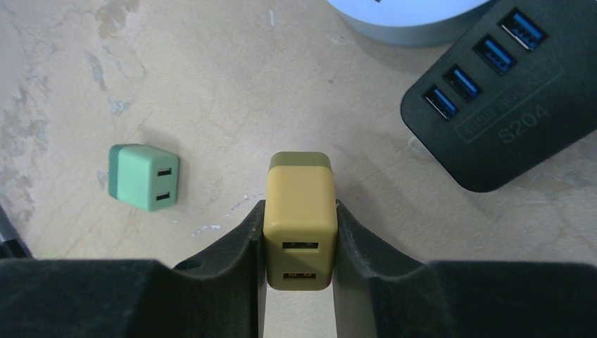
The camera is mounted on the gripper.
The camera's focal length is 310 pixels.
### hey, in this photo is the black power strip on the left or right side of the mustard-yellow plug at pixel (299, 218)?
right

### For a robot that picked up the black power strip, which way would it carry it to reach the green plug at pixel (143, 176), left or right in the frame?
left

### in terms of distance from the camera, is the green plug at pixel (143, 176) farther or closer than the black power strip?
farther

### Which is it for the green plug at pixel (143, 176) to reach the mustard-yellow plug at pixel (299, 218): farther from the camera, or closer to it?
closer

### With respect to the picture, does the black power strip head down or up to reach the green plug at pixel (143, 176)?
down

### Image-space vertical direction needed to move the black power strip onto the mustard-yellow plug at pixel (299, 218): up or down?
down

